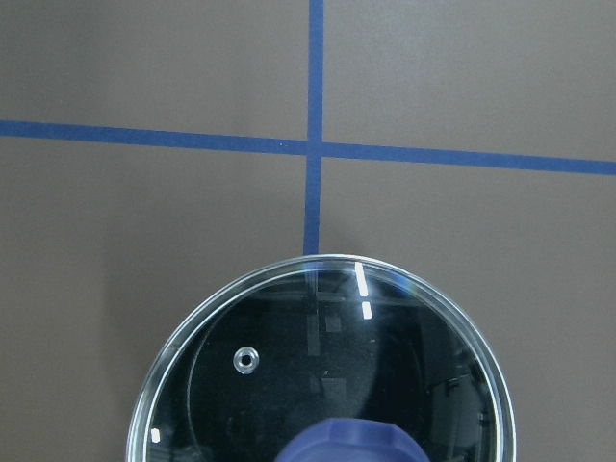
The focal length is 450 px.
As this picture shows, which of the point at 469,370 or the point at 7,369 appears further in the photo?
the point at 7,369

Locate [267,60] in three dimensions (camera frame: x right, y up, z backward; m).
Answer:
(-0.027, 0.116, -0.299)

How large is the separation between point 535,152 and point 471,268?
96 mm

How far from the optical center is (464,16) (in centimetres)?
31.7

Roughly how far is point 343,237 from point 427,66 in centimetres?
13.4

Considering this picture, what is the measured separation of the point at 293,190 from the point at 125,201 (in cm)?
10.7

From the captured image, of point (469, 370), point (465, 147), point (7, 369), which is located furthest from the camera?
point (465, 147)

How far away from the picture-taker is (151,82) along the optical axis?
289 mm

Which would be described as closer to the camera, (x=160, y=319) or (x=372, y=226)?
(x=160, y=319)

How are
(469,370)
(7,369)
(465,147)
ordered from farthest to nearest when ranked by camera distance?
(465,147)
(7,369)
(469,370)

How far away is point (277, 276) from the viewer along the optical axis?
214mm

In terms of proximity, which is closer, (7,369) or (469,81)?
(7,369)

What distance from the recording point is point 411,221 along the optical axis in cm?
30.4

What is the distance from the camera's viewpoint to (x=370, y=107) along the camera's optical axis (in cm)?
30.5

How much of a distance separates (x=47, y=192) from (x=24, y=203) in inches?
0.59

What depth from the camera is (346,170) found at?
0.986 feet

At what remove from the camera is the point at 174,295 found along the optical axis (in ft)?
0.93

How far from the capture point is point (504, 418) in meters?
0.21

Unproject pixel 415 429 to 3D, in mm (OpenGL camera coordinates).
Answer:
(55, -101, -230)

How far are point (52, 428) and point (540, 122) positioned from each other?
0.38 meters

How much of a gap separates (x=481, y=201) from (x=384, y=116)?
9.0cm

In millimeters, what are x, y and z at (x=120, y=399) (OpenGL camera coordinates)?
(-115, -103, -274)

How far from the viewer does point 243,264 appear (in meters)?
0.29
